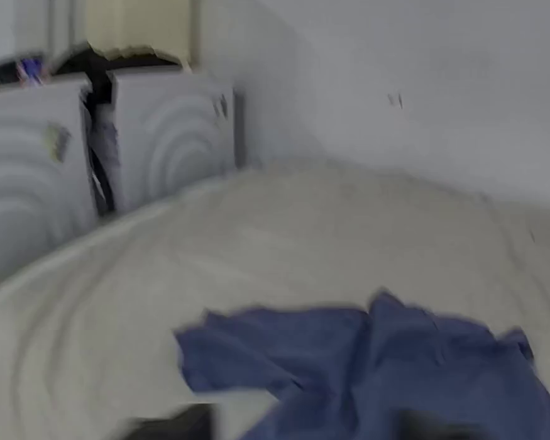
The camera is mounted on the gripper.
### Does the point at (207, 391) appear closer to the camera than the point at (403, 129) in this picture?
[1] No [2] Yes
[2] Yes

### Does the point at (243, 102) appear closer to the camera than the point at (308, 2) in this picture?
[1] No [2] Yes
[1] No

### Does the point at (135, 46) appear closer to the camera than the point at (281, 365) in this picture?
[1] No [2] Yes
[1] No

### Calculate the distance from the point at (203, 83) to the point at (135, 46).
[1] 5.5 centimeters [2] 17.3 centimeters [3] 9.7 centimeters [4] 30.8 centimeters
[4] 30.8 centimeters

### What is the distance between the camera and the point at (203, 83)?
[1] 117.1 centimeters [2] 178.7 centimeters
[1] 117.1 centimeters

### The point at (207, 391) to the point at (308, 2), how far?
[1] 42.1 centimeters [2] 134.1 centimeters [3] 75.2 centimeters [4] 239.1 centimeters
[2] 134.1 centimeters

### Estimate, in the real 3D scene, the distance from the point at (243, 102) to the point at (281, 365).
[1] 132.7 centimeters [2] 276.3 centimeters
[1] 132.7 centimeters

